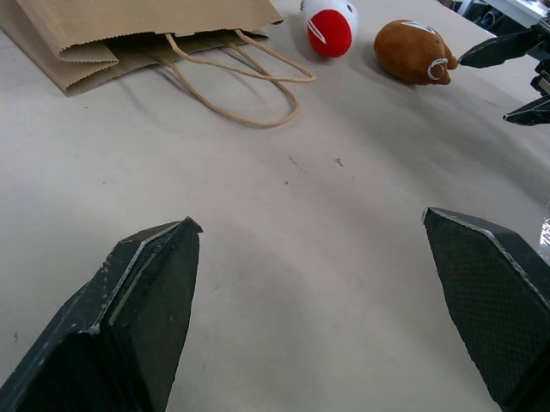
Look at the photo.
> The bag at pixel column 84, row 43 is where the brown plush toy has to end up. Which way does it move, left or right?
left
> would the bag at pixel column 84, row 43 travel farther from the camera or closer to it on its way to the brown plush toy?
farther
